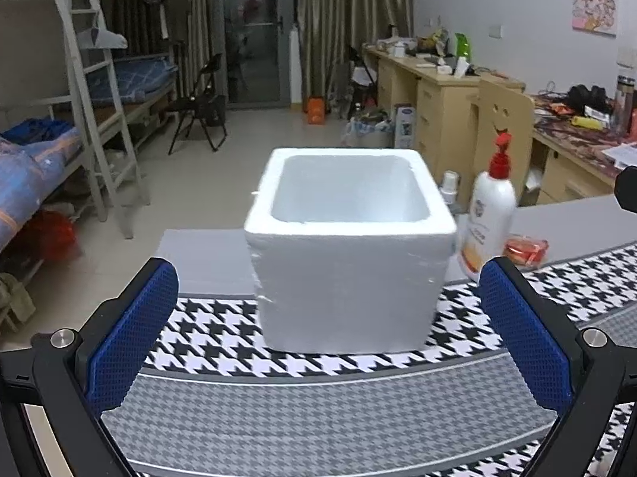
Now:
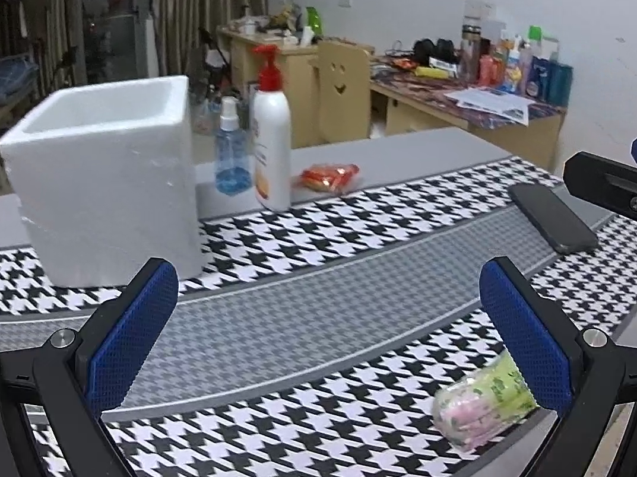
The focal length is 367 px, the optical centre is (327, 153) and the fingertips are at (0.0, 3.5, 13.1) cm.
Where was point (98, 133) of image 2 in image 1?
[375, 236]
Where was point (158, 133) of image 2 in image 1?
[435, 240]
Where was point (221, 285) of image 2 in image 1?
[442, 359]
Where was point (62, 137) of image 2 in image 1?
[333, 235]
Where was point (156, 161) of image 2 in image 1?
[425, 262]
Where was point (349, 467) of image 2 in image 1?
out of view
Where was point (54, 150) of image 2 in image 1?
[319, 245]
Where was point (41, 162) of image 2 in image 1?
[301, 253]
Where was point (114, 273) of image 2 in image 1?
[341, 343]
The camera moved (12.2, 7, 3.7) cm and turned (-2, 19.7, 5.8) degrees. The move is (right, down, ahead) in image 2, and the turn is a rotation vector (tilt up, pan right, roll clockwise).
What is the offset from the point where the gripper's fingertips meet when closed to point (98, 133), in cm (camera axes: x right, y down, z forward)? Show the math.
Same point in image 1: (375, 236)
Lens distortion: too large to triangulate
Depth by eye ≈ 24.0 cm
Right of the camera ≈ -17.5 cm
Down from the camera ≈ -1.5 cm
From the fingertips = (right, down, depth) - fingertips = (-17.5, -1.5, 24.0) - (0.0, 3.5, 13.1) = (-17.5, -5.0, 10.9) cm
Is that point where the fingertips would close? no
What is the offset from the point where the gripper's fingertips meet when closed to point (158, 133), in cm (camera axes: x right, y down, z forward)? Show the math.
Same point in image 1: (435, 240)
Lens distortion: too large to triangulate
Depth by eye ≈ 25.8 cm
Right of the camera ≈ -12.9 cm
Down from the camera ≈ -1.5 cm
From the fingertips = (right, down, depth) - fingertips = (-12.9, -1.5, 25.8) - (0.0, 3.5, 13.1) = (-12.9, -5.0, 12.7) cm
Is that point where the fingertips would close? no
